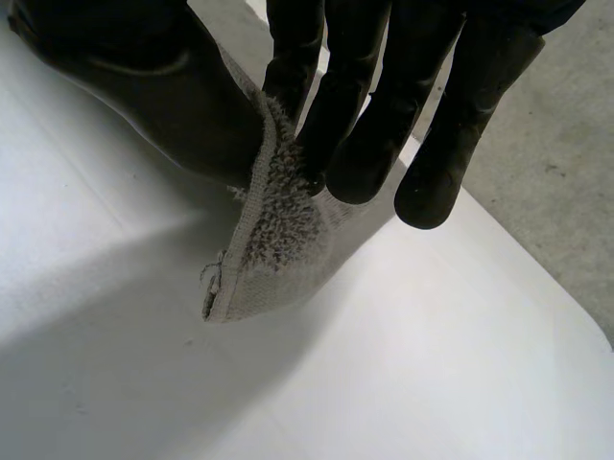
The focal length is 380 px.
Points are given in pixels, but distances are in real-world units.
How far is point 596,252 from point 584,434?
0.339m

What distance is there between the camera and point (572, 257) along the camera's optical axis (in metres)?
0.565

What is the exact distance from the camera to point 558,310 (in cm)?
48.2

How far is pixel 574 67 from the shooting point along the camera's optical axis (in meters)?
0.501

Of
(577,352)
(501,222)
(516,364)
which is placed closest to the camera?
(516,364)

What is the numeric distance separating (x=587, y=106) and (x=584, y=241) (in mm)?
191

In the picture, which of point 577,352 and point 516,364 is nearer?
point 516,364

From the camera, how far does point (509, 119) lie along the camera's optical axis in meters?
0.555

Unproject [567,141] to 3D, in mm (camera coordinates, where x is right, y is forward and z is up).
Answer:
(372, 527, 121)

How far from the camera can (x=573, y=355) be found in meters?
0.407

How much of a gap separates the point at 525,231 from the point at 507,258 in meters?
0.139

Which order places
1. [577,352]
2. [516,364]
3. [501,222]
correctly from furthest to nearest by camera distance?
[501,222], [577,352], [516,364]

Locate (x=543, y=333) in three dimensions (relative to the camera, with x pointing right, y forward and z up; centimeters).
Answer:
(25.0, 39.0, -11.1)

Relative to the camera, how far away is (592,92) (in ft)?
1.639

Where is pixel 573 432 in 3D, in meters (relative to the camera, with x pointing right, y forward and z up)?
(0.213, 0.296, -0.163)

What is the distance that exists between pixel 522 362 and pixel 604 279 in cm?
35.5

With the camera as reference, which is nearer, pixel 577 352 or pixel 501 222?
pixel 577 352

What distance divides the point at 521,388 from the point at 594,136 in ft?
1.339

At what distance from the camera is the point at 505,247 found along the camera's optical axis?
1.695 ft

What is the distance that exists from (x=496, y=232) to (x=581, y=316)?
17.0 cm

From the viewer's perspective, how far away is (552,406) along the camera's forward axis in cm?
29.9

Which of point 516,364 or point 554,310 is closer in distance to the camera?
point 516,364

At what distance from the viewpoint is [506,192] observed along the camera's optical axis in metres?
0.585
